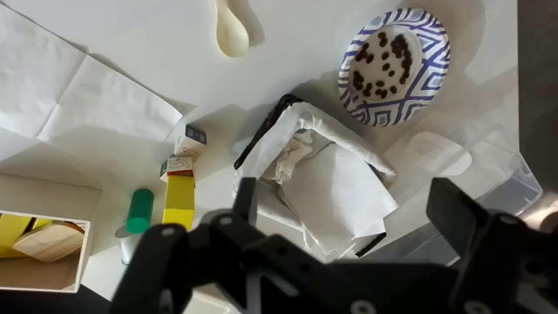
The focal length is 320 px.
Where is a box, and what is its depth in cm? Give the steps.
Pixel: (190, 143)
Edge pixels: (177, 138), (203, 150)
Span in the image = sqrt((203 - 177)**2 + (150 - 138)**2) = 29 px
Actual span ~ 3.5 cm
Distance from the camera = focal length * actual span / span in the image = 320 * 3.5 / 29 = 38.6 cm
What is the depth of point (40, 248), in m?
0.426
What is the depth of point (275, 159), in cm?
40.1
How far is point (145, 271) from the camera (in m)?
0.089
